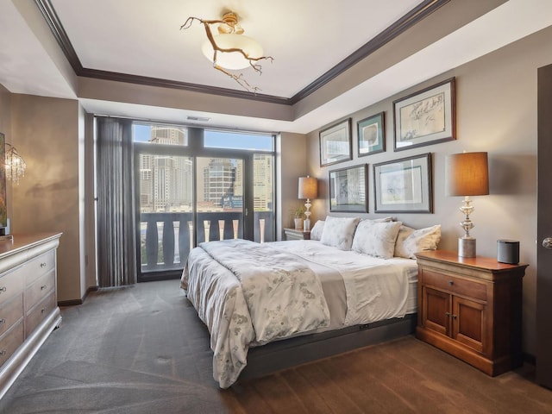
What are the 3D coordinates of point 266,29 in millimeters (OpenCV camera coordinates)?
(-93, -1660, 2691)

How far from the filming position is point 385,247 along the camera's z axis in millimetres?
2965

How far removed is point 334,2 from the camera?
7.63 feet

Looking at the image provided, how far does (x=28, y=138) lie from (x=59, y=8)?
1.71 m

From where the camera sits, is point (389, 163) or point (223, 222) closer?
point (389, 163)

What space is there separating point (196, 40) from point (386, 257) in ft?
9.49

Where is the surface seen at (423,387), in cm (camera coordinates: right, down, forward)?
(98, 120, 191)

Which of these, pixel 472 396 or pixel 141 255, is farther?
pixel 141 255

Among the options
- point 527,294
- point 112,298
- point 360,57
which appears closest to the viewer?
point 527,294

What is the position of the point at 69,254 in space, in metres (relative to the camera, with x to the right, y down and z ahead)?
(-2.56, 0.59, 3.55)

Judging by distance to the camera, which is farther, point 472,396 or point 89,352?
point 89,352

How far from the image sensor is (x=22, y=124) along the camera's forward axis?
334cm

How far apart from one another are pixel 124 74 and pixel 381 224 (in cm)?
362

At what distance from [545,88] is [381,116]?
1.84m

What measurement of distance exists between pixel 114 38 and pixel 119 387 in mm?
3039

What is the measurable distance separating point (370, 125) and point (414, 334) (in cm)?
252

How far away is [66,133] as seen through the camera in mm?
3514

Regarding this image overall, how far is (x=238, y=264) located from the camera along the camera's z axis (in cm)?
241

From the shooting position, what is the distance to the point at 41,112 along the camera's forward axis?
340 cm

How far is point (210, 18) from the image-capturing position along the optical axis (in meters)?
2.52

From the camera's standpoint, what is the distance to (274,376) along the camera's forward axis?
6.71 ft

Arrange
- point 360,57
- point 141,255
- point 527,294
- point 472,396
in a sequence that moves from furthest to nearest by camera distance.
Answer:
point 141,255 > point 360,57 > point 527,294 > point 472,396

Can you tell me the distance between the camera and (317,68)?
3.50 meters
